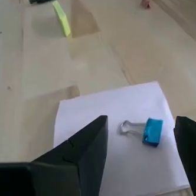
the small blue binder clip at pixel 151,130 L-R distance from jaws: right: 0.005 meters
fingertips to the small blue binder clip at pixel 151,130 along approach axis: 0.006 meters
